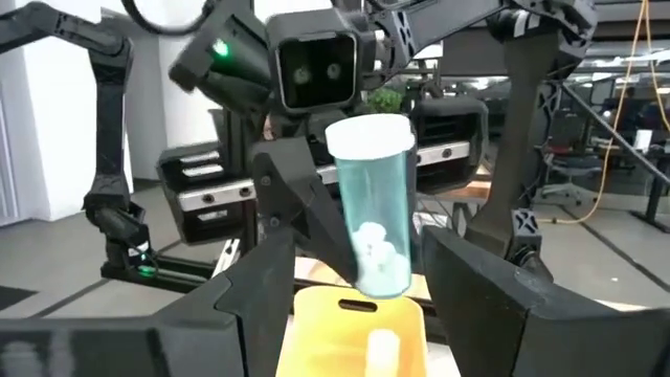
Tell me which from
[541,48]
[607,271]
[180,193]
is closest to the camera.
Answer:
[180,193]

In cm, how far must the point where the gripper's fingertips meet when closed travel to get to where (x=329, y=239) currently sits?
3.0

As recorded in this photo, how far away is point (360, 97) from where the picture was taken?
208mm

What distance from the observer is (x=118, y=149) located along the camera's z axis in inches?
21.72

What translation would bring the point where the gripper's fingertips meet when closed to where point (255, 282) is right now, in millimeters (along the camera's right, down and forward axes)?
(-26, 1, -40)

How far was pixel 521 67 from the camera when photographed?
378mm

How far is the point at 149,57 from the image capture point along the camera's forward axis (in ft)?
12.913

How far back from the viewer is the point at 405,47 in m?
0.278

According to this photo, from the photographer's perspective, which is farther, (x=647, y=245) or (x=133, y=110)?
(x=133, y=110)

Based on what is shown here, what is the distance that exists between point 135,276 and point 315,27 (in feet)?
1.841

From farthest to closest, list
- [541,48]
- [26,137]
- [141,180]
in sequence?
1. [141,180]
2. [26,137]
3. [541,48]

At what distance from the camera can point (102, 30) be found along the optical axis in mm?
534

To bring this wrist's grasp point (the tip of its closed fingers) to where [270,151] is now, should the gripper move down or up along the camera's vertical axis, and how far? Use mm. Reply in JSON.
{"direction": "up", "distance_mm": 36}

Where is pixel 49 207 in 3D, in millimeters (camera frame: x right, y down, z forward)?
(-2719, 196, 3242)

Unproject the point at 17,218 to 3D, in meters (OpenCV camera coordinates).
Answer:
(-3.070, 0.301, 3.285)

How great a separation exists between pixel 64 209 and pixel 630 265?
4.909m

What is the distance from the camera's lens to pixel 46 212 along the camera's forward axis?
3264mm

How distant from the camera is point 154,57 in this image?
12.897 feet

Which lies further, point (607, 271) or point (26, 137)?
point (26, 137)

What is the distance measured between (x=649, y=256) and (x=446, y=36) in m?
3.280

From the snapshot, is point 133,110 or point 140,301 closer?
point 140,301

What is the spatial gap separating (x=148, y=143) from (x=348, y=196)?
4551 millimetres

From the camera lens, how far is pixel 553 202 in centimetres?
386.0

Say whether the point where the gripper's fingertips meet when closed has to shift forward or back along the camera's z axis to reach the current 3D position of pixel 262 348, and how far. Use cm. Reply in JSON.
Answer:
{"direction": "back", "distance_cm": 3.8}

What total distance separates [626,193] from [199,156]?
4768 millimetres

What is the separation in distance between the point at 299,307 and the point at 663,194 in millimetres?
4620

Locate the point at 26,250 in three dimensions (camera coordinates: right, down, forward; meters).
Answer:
(-2.433, 0.504, 2.683)
